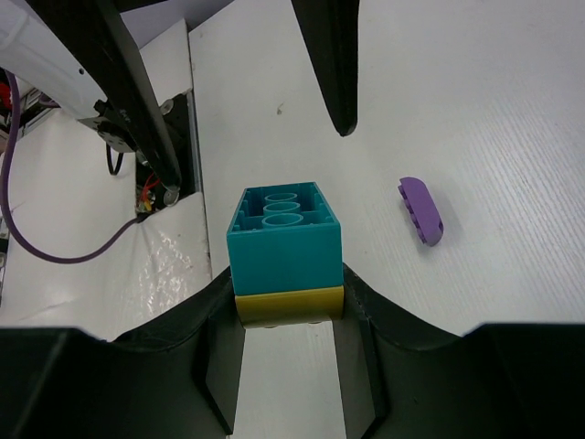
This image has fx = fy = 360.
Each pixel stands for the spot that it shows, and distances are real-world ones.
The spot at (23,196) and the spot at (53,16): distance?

Roughly 0.840 meters in a straight line.

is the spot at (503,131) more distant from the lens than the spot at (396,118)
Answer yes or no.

no

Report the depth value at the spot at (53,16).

The depth is 0.095 meters.

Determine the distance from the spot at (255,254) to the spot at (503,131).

Best guess: 0.335 meters.

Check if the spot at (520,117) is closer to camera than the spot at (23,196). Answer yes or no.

yes

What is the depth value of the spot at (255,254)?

Looks like 0.099 meters.

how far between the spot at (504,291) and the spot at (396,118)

Roughly 0.208 meters.

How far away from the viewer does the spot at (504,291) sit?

Roughly 0.298 meters.

